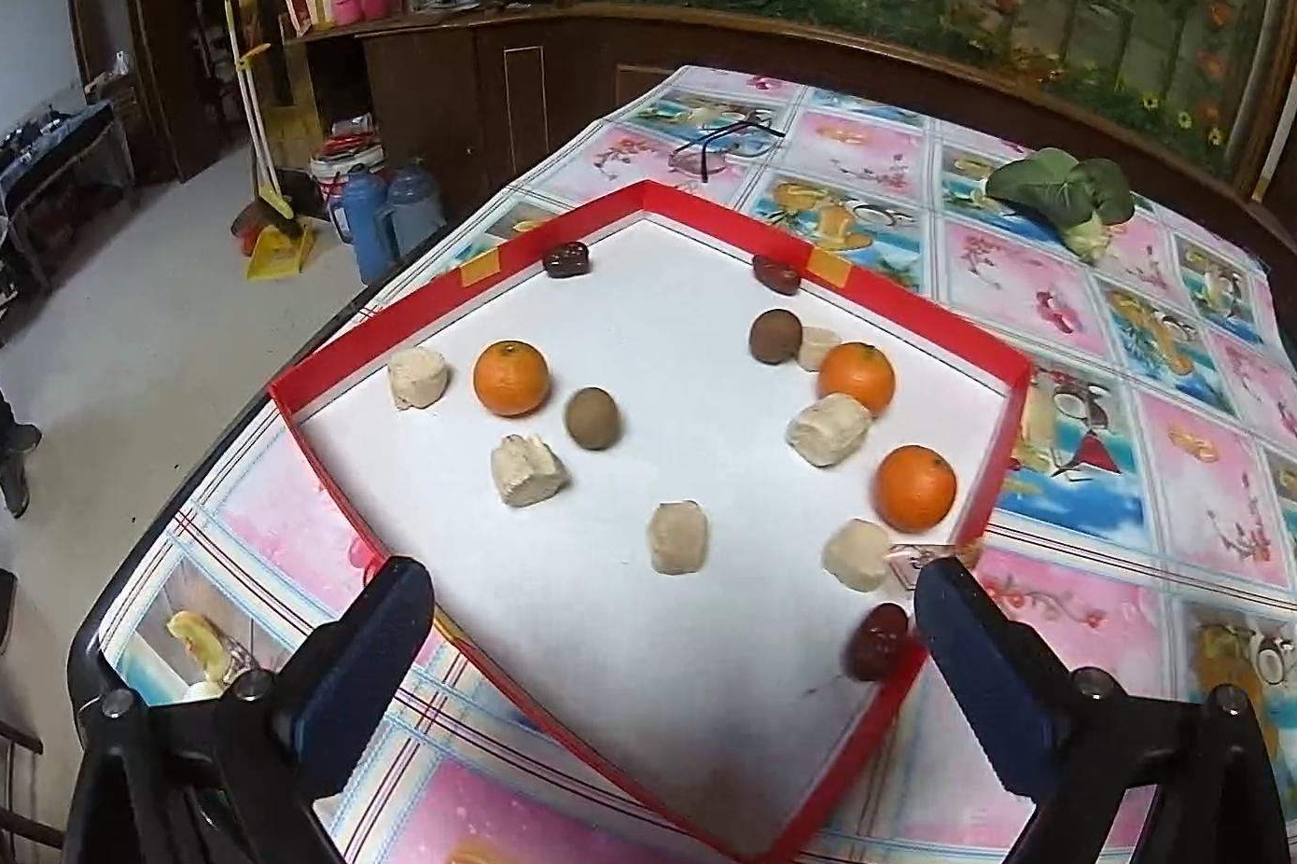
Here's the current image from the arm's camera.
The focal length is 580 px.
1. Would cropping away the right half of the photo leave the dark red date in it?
no
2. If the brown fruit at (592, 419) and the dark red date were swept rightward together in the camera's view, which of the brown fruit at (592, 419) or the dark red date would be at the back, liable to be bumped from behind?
the brown fruit
